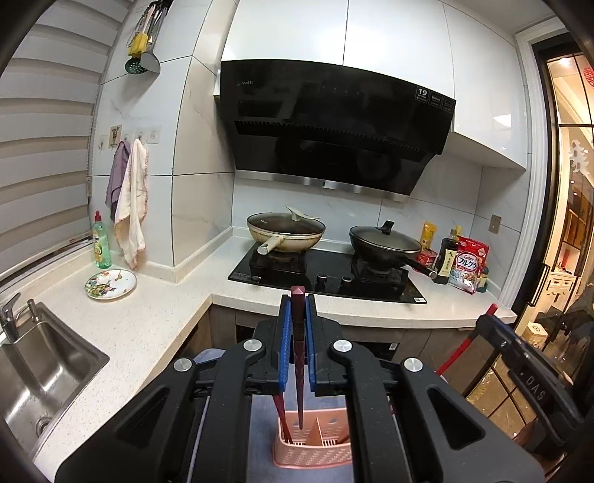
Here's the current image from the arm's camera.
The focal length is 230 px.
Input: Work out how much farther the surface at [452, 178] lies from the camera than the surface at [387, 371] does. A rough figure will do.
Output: 101 cm
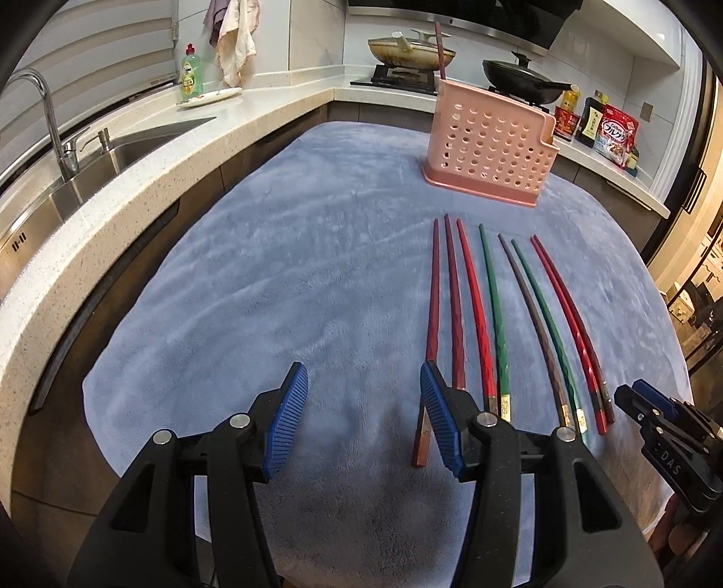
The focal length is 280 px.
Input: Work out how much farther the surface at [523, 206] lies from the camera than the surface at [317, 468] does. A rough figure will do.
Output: 22 cm
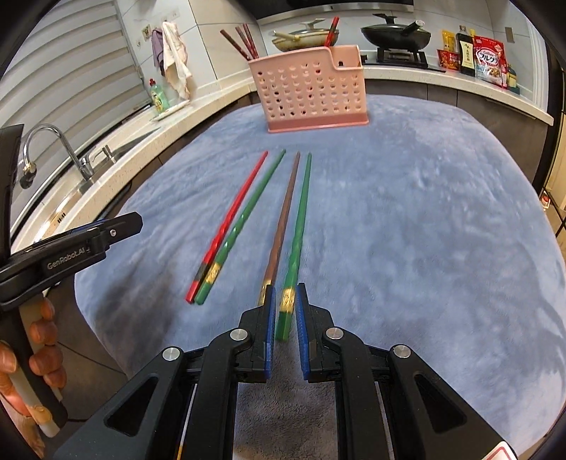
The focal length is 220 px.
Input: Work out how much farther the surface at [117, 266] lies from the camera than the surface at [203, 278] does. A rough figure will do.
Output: 5 cm
